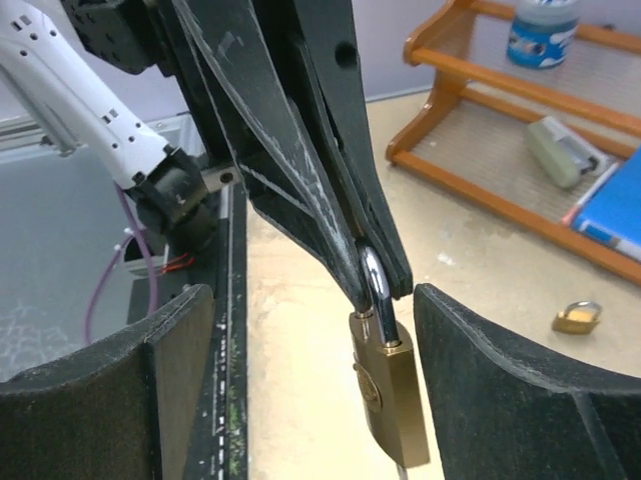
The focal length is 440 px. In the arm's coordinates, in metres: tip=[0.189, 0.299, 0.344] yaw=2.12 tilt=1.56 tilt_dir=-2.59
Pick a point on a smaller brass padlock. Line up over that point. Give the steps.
Smaller brass padlock: at (576, 320)
Spot straight below the gripper: (371, 476)
Error right in the picture: about 0.217 m
Error up in the picture: about 0.126 m
Picture right, in the arm's axes = (cos(yaw), sin(yaw)) = (cos(2.12), sin(2.12)) = (-0.522, 0.853)
Picture up, in the arm's axes = (-sin(yaw), cos(yaw)) = (-0.853, -0.522)
Move = error right * picture right + error up * picture up = 0.217 * (-0.522, 0.853) + 0.126 * (-0.853, -0.522) = (-0.221, 0.119) m
New position = tip + move = (0.189, 0.299) + (-0.221, 0.119) = (-0.032, 0.418) m
Length of the move = sqrt((-0.221)^2 + 0.119^2) = 0.251 m
Lined up to begin with (within 0.02 m)? 0.251 >= 0.02, so no
